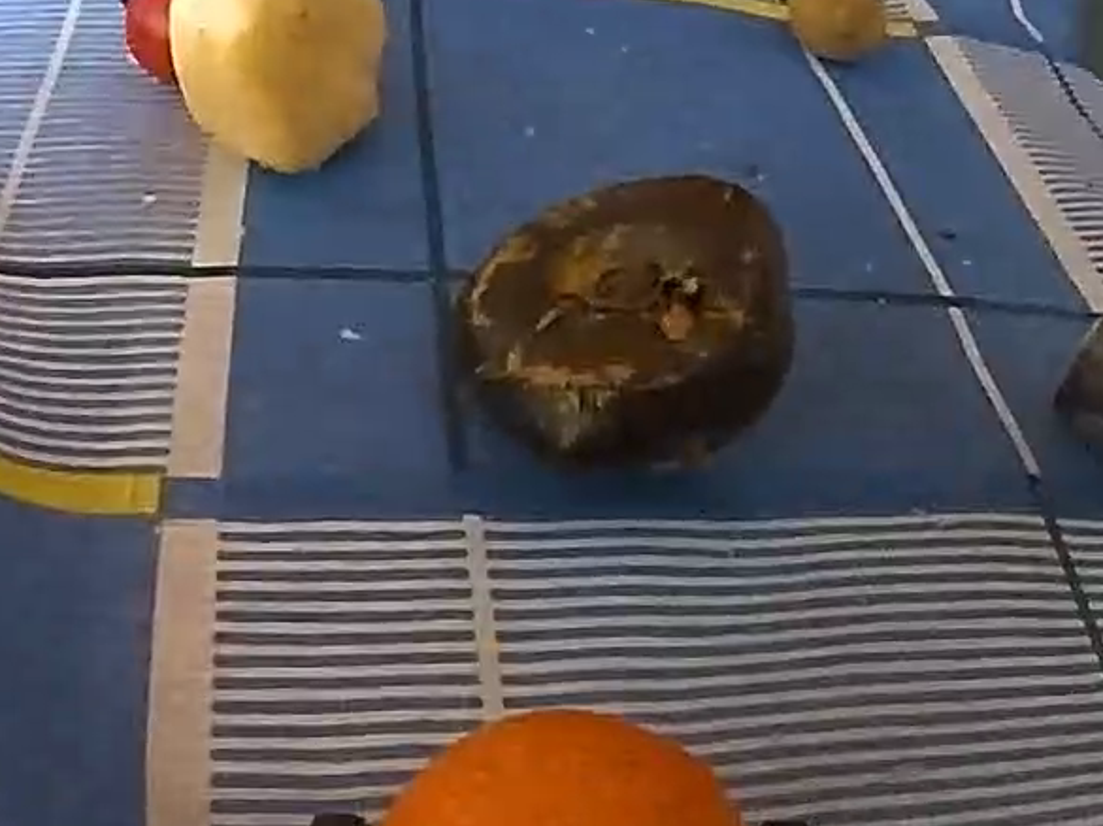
Which side of the image would the dark round fruit at pixel 632,327 move toward on its way to the small tan round fruit at pixel 830,2, the left or the right?
[a] left
[b] right
[b]
The small tan round fruit at pixel 830,2 is the goal: which vertical direction on screen gets the dark round fruit at pixel 632,327 there?
[a] down
[b] up
[b]
compared to the small tan round fruit at pixel 830,2, is the dark round fruit at pixel 632,327 farther from or closer to the camera?
[a] farther
[b] closer
[b]
Does the dark round fruit at pixel 632,327 measure under 9 cm across?
[a] Yes
[b] No
[a]
